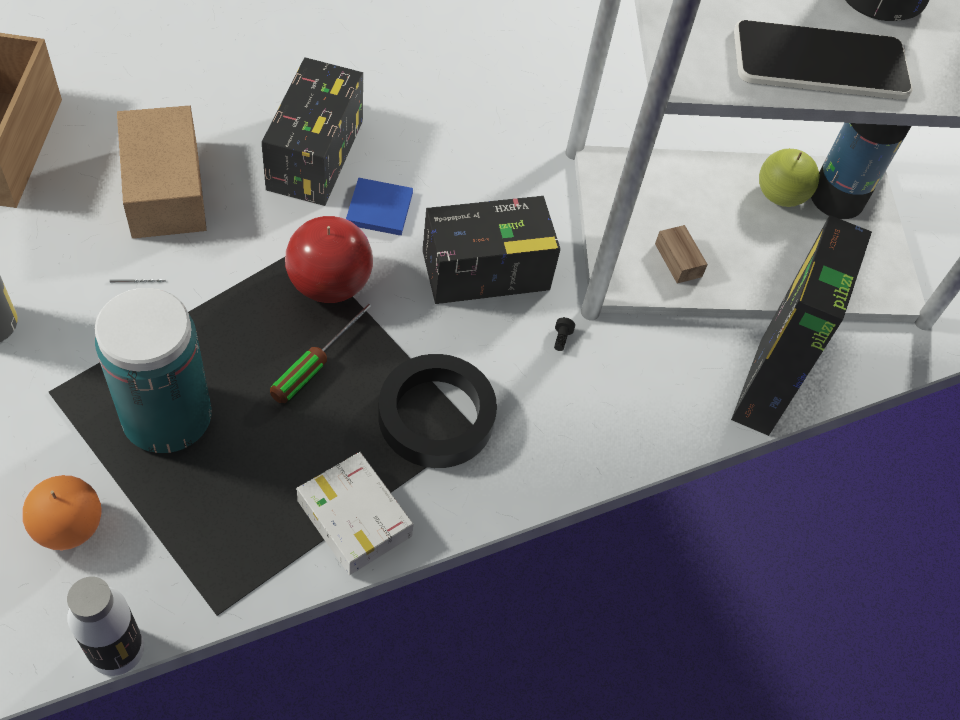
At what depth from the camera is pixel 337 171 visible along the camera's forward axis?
46.95 inches

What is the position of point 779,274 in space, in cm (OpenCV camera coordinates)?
(30.8, -8.8, 117.3)

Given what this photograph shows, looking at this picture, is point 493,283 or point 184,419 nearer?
point 184,419

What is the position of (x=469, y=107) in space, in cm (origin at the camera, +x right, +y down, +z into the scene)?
(-1.2, -28.3, 127.7)

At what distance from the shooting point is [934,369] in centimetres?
114.3

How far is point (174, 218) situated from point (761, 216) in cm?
60.7

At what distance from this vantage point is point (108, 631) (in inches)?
32.83

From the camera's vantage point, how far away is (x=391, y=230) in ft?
3.821

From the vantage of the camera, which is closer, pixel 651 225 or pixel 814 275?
pixel 814 275

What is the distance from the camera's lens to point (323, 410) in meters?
1.048

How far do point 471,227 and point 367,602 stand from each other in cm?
85.4

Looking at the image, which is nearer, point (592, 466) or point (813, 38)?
point (813, 38)

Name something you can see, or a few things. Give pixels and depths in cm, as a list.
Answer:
- screwdriver [305,368]: 104.6 cm
- bolt [563,331]: 110.7 cm

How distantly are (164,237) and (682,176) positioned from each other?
54.8cm

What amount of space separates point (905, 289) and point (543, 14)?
53.6 centimetres

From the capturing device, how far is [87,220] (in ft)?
3.744

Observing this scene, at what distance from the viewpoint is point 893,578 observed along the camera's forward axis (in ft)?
6.151

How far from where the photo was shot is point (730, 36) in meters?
0.947
